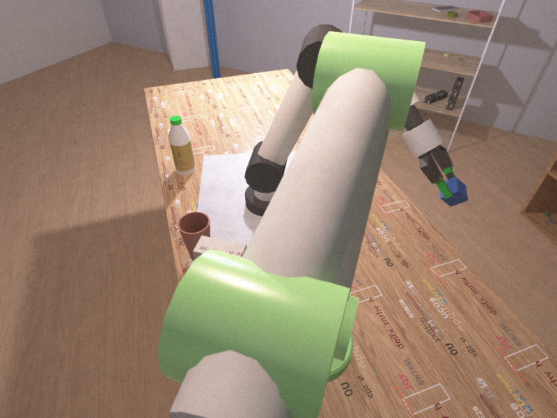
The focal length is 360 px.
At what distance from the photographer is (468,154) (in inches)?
96.00

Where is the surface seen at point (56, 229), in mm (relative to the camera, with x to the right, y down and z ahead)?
(-1167, 108, 1909)

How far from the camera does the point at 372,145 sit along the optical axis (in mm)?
351

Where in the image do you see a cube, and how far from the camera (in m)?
(456, 192), 0.812 m

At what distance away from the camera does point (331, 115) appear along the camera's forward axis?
0.354 meters

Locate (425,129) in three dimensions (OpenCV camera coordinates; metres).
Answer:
(0.326, -0.176, 0.808)

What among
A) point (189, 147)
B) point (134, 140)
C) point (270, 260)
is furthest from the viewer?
point (134, 140)

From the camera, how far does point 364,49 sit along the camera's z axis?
39.7 centimetres

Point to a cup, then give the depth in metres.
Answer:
(193, 226), 0.799 metres

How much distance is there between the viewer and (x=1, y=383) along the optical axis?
52.45 inches

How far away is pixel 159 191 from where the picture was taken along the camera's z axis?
7.016 feet

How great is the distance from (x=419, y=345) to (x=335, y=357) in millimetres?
202

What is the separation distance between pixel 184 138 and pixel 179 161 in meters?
0.073

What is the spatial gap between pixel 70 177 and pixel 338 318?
2.415 metres

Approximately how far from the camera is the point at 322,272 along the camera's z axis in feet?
0.891

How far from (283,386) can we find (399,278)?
0.623 metres

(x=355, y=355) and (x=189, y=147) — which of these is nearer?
(x=355, y=355)

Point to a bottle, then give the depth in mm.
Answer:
(181, 147), 983 mm

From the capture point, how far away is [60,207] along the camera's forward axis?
2033 mm

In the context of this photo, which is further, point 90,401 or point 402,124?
point 90,401
